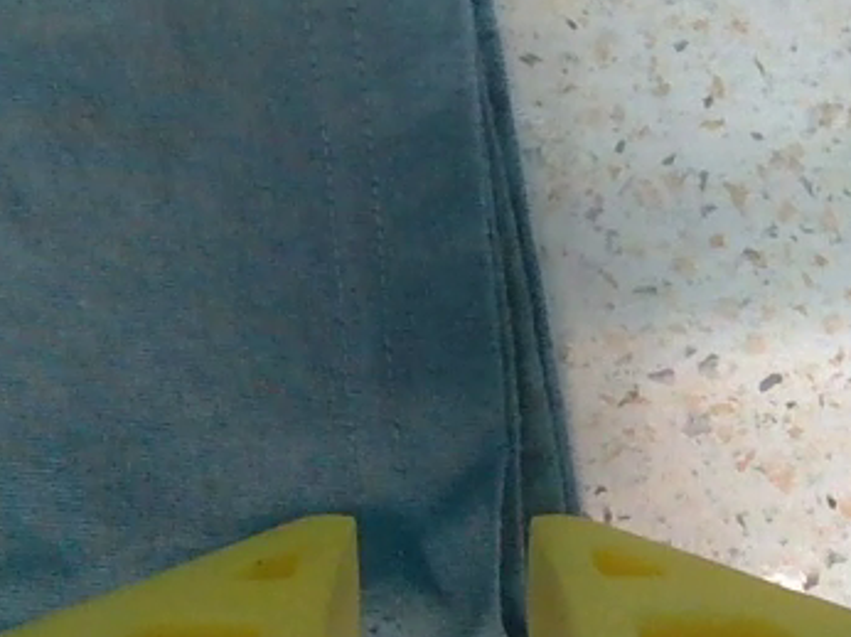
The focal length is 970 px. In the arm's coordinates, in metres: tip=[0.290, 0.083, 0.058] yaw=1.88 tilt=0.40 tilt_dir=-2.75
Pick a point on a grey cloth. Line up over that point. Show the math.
Grey cloth: pixel (84, 234)
Where the gripper would land: (452, 440)
Error right in the image ≈ -0.050 m
Error up in the image ≈ 0.030 m
Image right, in the arm's axes = (cos(yaw), sin(yaw)) = (cos(1.88), sin(1.88)) = (-0.304, 0.953)
Image up, in the arm's axes = (-sin(yaw), cos(yaw)) = (-0.953, -0.304)
Move = error right × image right + error up × image up = -0.050 × (-0.304, 0.953) + 0.030 × (-0.953, -0.304) = (-0.013, -0.057) m
New position = tip + move = (0.290, 0.083) + (-0.013, -0.057) = (0.277, 0.026) m
Distance to move = √((-0.013)² + (-0.057)²) = 0.058 m
Lined up already (within 0.02 m)? 0.058 ≥ 0.02, so no
